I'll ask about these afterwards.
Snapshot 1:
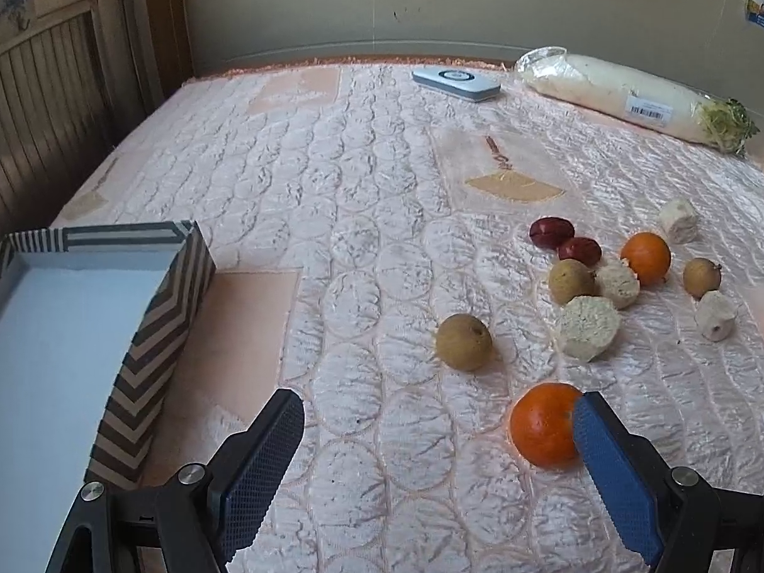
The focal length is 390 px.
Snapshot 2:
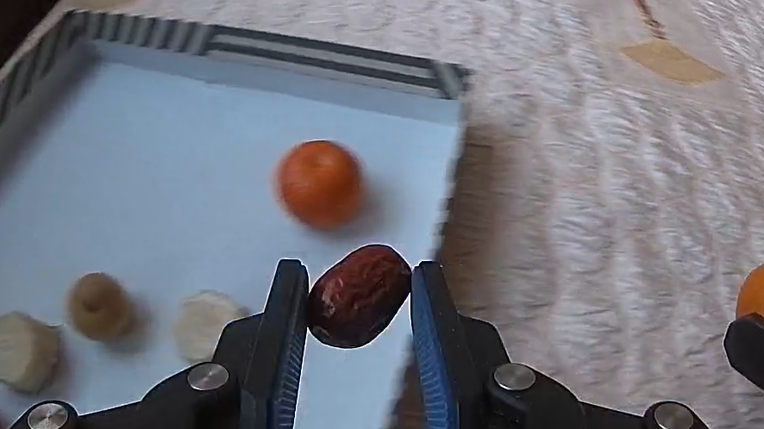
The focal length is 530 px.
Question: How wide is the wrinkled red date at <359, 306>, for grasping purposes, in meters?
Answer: ~0.019 meters

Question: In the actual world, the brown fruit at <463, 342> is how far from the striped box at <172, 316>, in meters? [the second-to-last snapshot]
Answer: ~0.136 meters

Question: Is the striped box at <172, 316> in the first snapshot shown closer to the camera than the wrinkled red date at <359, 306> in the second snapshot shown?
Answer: no

